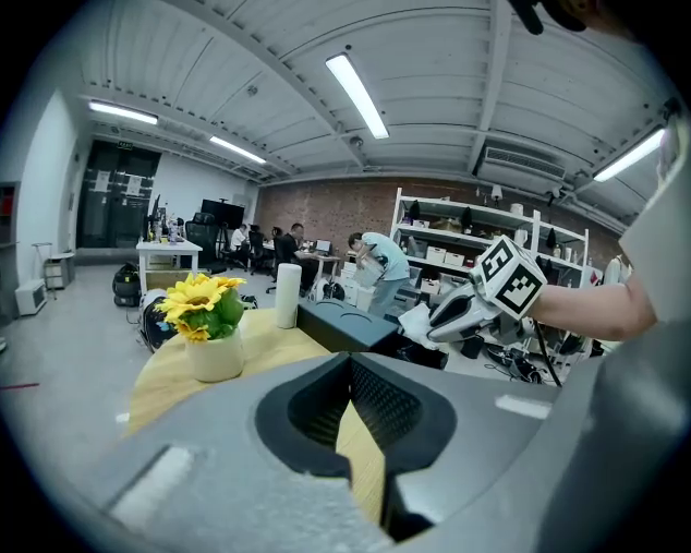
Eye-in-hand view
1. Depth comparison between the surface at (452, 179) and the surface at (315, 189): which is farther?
the surface at (315, 189)
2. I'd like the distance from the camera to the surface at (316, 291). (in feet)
9 feet
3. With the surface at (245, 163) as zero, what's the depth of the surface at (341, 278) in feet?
-2 feet
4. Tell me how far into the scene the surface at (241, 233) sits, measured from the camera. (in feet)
13 feet
